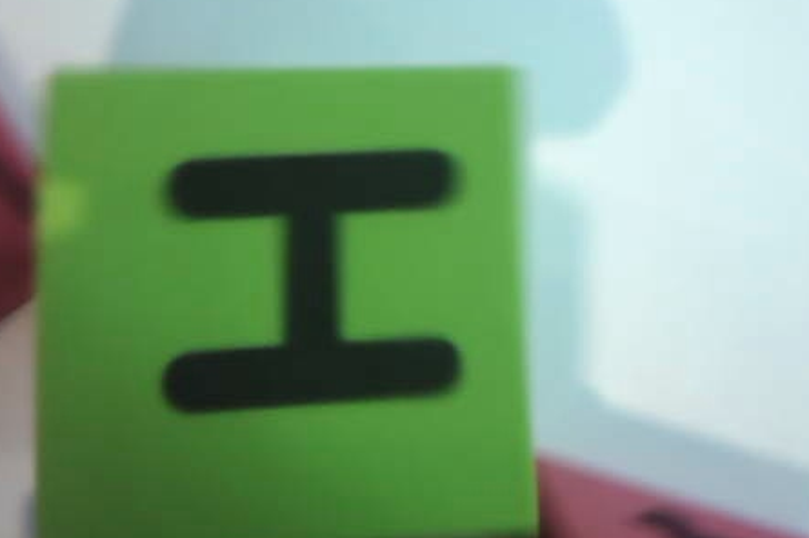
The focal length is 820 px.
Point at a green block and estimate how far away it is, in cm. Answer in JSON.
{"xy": [151, 284], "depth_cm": 8.3}
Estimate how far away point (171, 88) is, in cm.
8.5
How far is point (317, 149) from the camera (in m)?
0.084
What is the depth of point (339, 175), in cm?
8.4
